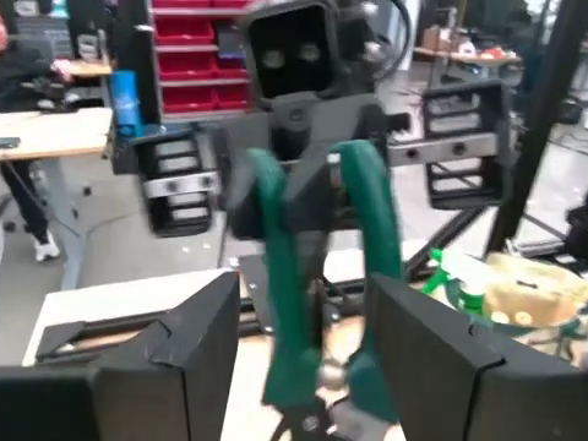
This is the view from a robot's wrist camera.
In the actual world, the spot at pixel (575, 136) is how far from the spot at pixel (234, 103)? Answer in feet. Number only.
13.0

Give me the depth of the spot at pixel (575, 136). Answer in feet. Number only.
15.8

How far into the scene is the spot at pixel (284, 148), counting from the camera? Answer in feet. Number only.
0.6

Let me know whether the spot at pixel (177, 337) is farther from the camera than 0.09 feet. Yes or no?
Yes.

